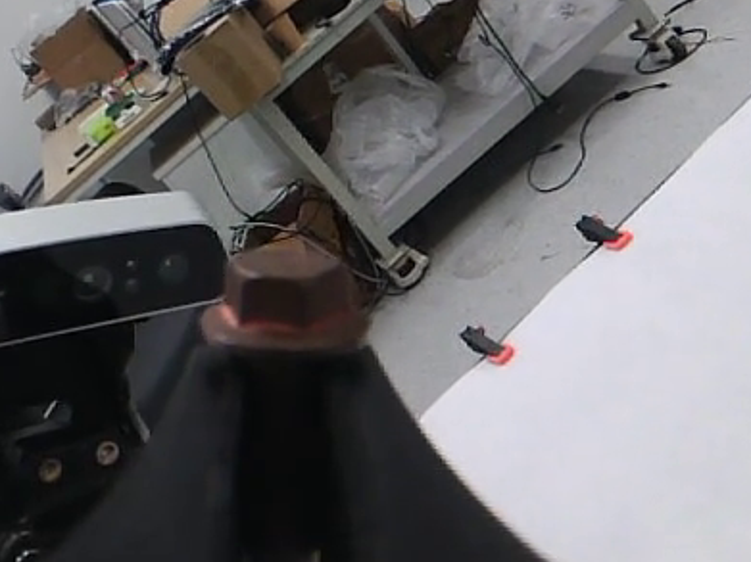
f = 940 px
How must the cardboard box at <233, 64> translate in the camera frame (left/right, up/down, forward/back) to arrive where the bolt at <289, 298> is? Report lengths in centimetres. Answer: right: 11.2 centimetres, down: 25.8 centimetres and back: 233.0 centimetres
Considering the gripper fingers open to 50 centimetres, is the cardboard box at <233, 64> narrow enough to fit between them? Answer: yep
